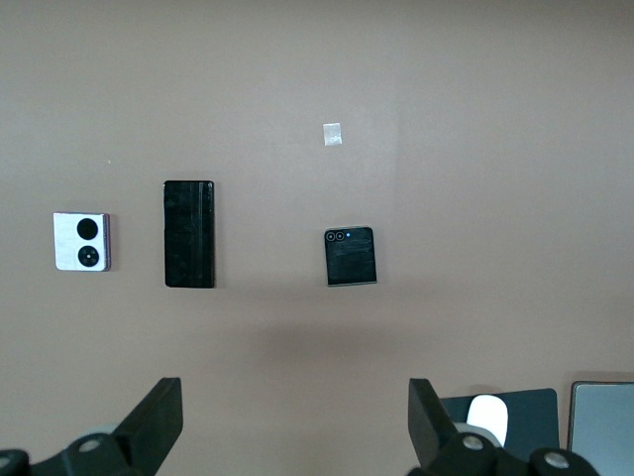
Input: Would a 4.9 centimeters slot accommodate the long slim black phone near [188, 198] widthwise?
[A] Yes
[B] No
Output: [B]
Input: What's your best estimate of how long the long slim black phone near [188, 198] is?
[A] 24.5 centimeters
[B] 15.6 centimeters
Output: [B]
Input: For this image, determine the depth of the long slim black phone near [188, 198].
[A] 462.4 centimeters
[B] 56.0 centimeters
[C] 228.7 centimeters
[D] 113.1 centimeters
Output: [B]
